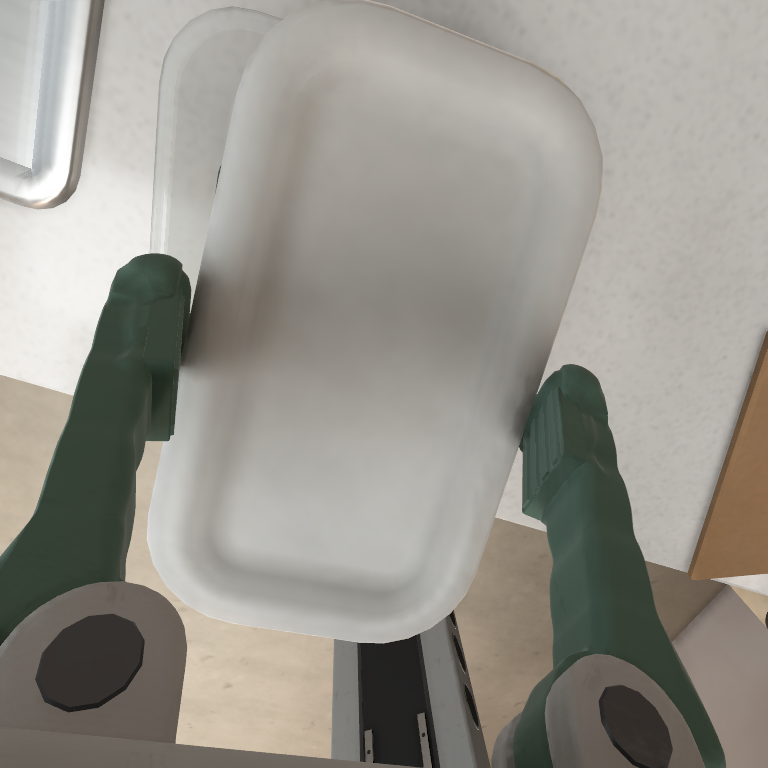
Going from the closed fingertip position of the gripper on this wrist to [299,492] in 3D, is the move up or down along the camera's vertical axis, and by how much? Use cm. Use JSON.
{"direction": "down", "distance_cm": 3.9}

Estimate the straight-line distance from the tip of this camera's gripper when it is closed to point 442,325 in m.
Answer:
0.022

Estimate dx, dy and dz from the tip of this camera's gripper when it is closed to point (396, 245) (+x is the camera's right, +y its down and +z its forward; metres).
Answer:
(0.007, -0.029, -0.008)

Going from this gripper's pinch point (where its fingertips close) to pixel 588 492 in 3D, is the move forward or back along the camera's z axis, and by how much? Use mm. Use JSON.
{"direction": "back", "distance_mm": 35}

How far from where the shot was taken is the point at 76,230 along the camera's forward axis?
22.0 centimetres

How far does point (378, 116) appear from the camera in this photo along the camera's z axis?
121mm

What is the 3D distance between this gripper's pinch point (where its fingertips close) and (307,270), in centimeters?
2.9

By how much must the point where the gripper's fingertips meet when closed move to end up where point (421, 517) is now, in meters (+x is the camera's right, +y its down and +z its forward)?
(0.015, 0.048, 0.009)

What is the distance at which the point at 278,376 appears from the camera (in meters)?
0.131

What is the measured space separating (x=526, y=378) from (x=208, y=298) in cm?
8.8

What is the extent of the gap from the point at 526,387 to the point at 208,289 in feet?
0.294

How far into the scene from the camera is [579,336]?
0.858 feet

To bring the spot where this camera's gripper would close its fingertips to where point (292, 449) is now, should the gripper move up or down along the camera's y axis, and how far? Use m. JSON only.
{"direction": "down", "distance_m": 0.026}

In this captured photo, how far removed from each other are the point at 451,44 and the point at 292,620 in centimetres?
16.0

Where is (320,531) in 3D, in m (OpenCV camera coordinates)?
(-0.019, 0.043, 0.141)

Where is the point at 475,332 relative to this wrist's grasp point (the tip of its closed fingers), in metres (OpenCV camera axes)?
(0.029, -0.007, 0.000)

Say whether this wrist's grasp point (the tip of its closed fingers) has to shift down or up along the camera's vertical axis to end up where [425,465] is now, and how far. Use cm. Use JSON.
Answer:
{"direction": "down", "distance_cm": 3.2}

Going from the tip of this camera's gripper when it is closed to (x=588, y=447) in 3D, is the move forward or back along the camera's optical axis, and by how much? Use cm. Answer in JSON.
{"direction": "back", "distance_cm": 2.4}

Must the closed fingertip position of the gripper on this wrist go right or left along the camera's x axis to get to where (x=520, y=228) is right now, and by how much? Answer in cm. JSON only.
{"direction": "right", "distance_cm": 4.1}

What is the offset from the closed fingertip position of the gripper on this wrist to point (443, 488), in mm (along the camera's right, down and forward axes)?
(21, 39, 8)
